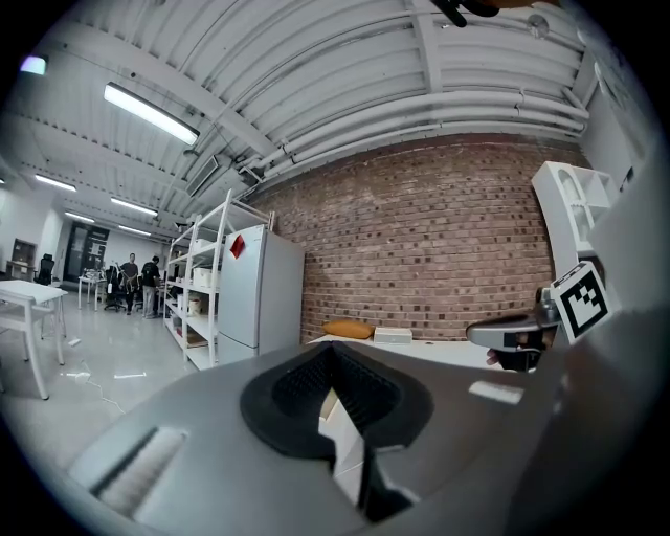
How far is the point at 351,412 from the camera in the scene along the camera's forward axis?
2.82 inches

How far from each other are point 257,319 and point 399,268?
1082 millimetres

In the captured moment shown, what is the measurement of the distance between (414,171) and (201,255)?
246.8 cm

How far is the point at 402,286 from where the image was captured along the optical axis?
1.129 meters

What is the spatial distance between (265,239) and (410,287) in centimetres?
111.1

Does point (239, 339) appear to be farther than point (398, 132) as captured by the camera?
No

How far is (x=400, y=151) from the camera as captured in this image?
1293mm

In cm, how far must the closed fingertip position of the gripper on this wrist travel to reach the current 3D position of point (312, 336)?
143.8

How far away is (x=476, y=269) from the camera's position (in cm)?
90.4

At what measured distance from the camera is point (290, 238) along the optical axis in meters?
1.710

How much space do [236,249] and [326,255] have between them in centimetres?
77.1

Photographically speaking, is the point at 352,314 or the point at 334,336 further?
the point at 352,314

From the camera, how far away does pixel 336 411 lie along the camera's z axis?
520 millimetres

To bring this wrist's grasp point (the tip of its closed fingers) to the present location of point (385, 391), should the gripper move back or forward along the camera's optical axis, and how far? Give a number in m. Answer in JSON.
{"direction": "back", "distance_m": 0.056}

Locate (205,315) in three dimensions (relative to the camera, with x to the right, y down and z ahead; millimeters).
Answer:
(-1753, 679, 1783)

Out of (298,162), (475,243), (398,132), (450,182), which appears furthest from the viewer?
(298,162)

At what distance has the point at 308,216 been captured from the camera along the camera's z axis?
1.648m

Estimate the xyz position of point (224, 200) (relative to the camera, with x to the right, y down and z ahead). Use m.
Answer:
(-1.926, -1.178, 2.370)

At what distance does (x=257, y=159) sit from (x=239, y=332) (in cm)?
191.2

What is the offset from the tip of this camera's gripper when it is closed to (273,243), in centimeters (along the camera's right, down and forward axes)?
(-44.7, -22.6, 101.4)

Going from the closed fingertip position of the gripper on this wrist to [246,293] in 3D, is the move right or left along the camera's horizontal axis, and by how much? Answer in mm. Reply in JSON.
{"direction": "left", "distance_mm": 592}

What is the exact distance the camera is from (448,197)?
105.2 centimetres

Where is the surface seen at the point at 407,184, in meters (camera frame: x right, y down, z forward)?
(0.656, -0.719, 1.219)

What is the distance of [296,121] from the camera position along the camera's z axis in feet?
4.680

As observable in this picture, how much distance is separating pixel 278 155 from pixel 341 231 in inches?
44.17

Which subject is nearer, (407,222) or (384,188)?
(407,222)

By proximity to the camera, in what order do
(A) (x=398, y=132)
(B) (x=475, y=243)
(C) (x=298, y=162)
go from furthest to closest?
(C) (x=298, y=162), (A) (x=398, y=132), (B) (x=475, y=243)
